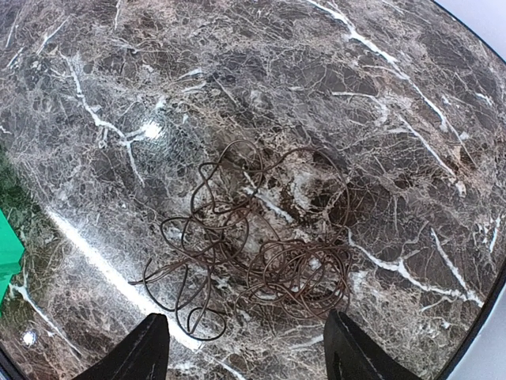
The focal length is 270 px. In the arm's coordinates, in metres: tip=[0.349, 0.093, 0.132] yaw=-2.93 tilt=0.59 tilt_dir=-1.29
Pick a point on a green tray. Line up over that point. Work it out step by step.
Green tray: at (11, 247)
Where the gripper would land: (253, 275)
Gap right in the picture ~ -0.261 m
Gap up in the picture ~ 0.010 m
Picture right, in the arm's axes = (cos(yaw), sin(yaw)) = (cos(-2.93), sin(-2.93)) = (-0.978, -0.210)
Picture up, in the arm's axes = (-sin(yaw), cos(yaw)) = (0.210, -0.978)
Move = gap right * picture right + gap up * picture up = -0.261 * (-0.978, -0.210) + 0.010 * (0.210, -0.978) = (0.257, 0.045) m
Target = tip + move = (0.349, 0.093) + (0.257, 0.045) = (0.606, 0.138) m
Length of the move = sqrt(0.257**2 + 0.045**2) = 0.261 m
Lined up before moving (within 0.02 m)? 0.261 >= 0.02, so no
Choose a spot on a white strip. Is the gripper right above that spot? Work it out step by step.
White strip: at (96, 259)
Where the gripper would land: (253, 275)
Gap right in the picture ~ -0.148 m
Gap up in the picture ~ 0.007 m
Picture right, in the arm's axes = (cos(yaw), sin(yaw)) = (cos(-2.93), sin(-2.93)) = (-0.978, -0.210)
Picture up, in the arm's axes = (-sin(yaw), cos(yaw)) = (0.210, -0.978)
Move = gap right * picture right + gap up * picture up = -0.148 * (-0.978, -0.210) + 0.007 * (0.210, -0.978) = (0.146, 0.024) m
Target = tip + move = (0.349, 0.093) + (0.146, 0.024) = (0.495, 0.117) m
Length of the move = sqrt(0.146**2 + 0.024**2) = 0.148 m
Lined up (within 0.02 m)? 0.148 >= 0.02, so no
